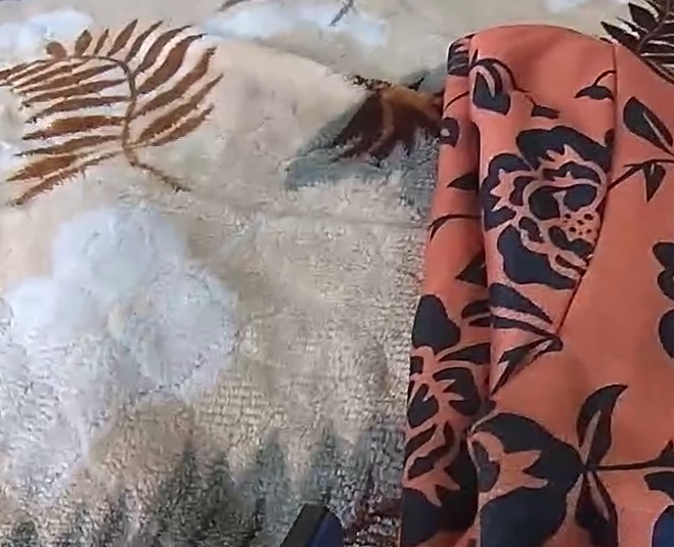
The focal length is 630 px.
Say the depth of the leaf-patterned blanket @ 85,288. -> approx. 20.3 cm
